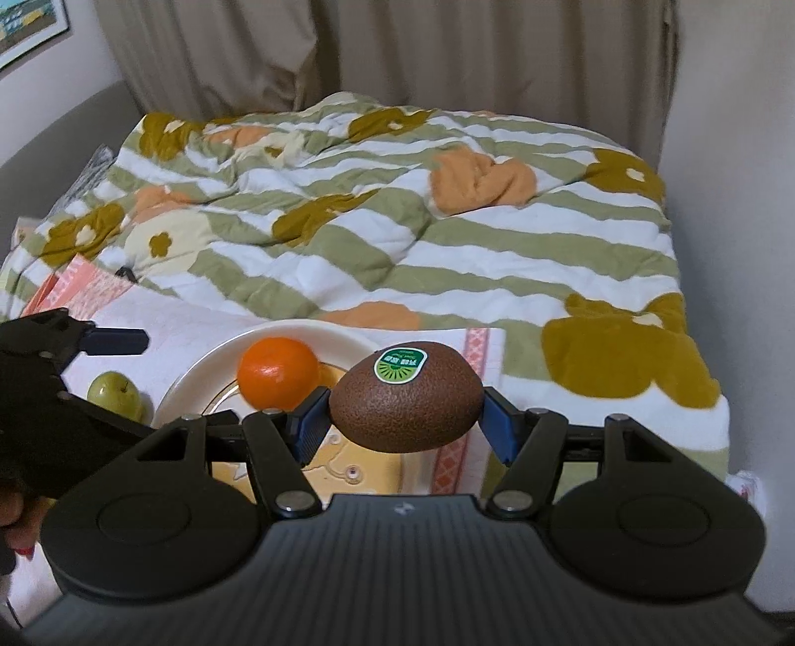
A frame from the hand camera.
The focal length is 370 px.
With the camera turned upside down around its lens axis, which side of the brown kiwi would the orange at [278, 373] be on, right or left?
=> right
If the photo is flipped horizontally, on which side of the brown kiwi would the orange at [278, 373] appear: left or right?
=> right
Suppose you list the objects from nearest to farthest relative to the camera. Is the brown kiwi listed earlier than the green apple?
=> yes
